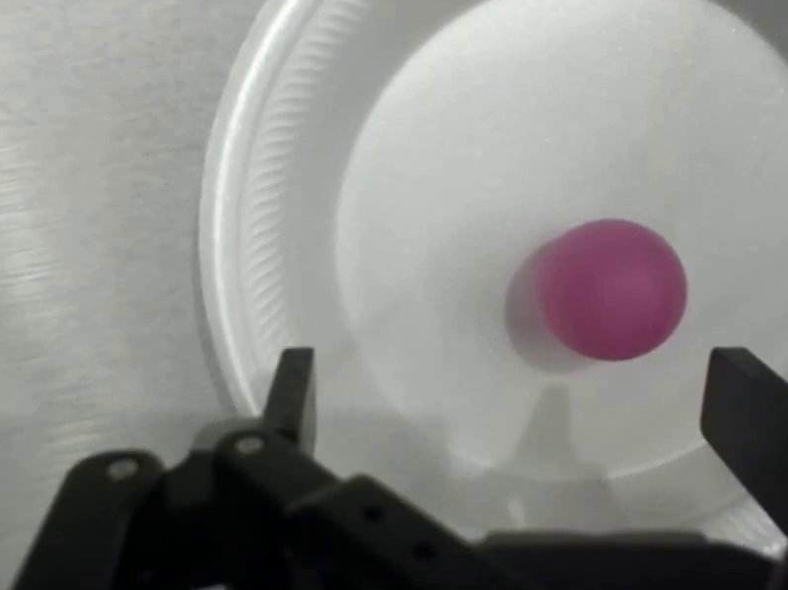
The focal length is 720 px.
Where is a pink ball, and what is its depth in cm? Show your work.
Pixel: (612, 290)
Edges: (541, 318), (681, 262)
Apparent span = √((681 - 541)² + (318 - 262)²) = 151 px
Actual span ≈ 3.8 cm
Distance = focal length · actual span / apparent span = 720 · 3.8 / 151 = 18.1 cm
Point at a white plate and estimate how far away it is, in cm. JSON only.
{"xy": [482, 111], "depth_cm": 20.5}
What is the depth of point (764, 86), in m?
0.21
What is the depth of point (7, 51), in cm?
19.6
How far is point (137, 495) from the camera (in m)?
0.10
